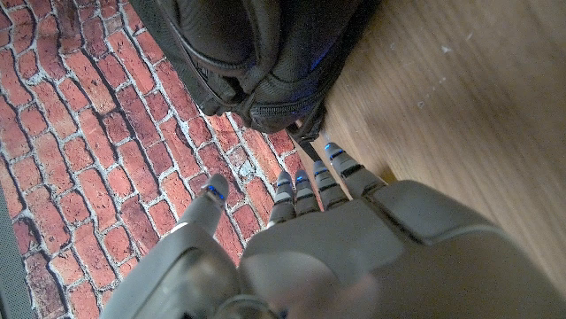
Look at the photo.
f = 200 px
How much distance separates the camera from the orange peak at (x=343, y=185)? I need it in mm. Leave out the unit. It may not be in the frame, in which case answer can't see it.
can't see it
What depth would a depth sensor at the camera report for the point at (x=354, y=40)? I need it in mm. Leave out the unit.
173
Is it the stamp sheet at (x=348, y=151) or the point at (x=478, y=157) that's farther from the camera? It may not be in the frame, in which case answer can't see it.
can't see it
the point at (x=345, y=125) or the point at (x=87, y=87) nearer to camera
point at (x=345, y=125)
